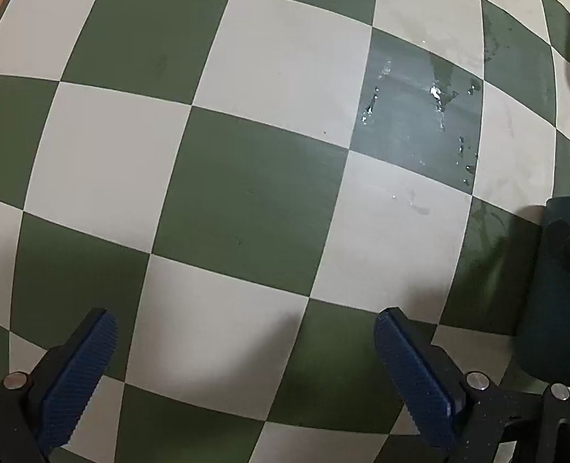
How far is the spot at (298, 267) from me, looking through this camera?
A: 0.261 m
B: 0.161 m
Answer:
B
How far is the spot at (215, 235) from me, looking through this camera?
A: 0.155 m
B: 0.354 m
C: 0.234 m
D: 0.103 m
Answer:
A
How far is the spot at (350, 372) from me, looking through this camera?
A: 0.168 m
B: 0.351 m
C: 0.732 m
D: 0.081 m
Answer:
A
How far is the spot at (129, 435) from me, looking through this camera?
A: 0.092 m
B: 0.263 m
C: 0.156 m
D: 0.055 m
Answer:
C
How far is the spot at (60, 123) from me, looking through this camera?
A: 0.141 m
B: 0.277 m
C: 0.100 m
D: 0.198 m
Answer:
A
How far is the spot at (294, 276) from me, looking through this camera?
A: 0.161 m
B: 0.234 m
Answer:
A
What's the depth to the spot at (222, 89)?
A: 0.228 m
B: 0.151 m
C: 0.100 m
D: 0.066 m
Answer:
B
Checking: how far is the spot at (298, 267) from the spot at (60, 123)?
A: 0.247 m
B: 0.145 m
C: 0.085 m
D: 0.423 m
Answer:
B
